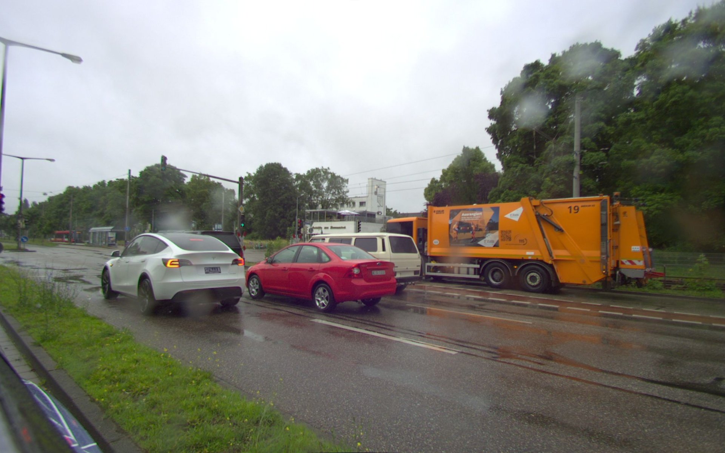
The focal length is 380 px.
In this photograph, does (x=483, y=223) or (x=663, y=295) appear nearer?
(x=663, y=295)

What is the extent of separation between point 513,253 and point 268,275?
9069 millimetres

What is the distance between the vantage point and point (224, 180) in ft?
79.5

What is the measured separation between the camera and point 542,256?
42.9ft

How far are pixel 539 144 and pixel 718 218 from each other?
39.0 feet

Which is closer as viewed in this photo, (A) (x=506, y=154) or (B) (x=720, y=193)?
(B) (x=720, y=193)

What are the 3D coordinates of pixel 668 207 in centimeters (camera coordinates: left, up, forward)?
(-1801, 97, 2174)

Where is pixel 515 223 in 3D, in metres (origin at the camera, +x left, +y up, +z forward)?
(-5.83, 0.07, 13.80)

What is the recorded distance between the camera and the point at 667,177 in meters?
26.1

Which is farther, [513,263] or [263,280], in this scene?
[513,263]

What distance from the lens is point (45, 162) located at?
43.5 m

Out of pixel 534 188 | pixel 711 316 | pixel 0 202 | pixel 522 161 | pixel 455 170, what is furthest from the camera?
pixel 455 170

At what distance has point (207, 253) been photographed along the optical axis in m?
7.01

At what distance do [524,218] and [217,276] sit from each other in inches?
430

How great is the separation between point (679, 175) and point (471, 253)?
21.2 metres

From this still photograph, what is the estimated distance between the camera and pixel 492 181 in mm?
44008

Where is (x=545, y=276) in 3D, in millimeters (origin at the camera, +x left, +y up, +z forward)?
(-6521, -1710, 13009)

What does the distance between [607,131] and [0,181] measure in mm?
33484

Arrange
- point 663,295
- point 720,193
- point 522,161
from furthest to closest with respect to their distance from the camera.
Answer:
point 522,161 > point 720,193 > point 663,295

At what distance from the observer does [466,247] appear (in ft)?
49.4

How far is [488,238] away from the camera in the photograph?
1446 cm

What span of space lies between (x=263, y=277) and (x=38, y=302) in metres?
4.36

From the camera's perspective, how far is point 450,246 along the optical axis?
51.1ft
